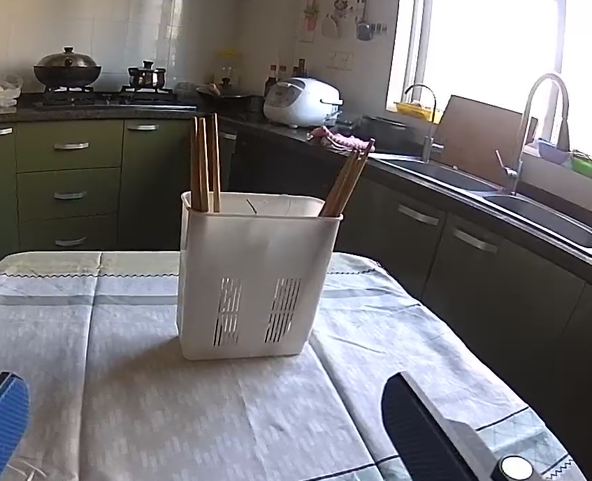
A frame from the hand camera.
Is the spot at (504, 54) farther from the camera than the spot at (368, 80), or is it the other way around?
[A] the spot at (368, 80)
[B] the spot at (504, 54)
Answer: A
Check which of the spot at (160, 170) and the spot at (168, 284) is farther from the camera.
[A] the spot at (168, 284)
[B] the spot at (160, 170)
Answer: B
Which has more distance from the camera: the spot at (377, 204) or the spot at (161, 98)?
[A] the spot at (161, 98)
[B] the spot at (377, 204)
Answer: A
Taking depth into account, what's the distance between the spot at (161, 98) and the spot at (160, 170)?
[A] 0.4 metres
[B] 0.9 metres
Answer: A
